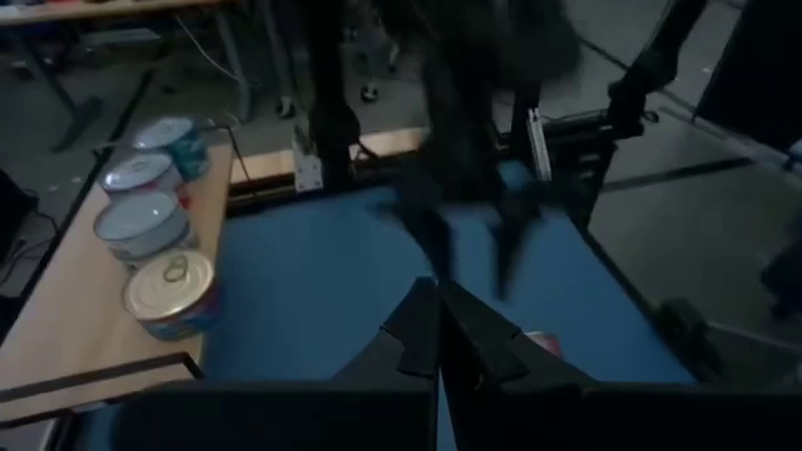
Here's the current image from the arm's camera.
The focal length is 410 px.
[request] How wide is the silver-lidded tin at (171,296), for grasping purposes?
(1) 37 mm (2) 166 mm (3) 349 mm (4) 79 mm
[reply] (4) 79 mm
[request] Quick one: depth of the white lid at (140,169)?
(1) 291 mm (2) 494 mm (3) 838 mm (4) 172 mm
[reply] (2) 494 mm
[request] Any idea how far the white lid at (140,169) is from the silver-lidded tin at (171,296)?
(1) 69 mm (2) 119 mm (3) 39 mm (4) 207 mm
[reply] (4) 207 mm
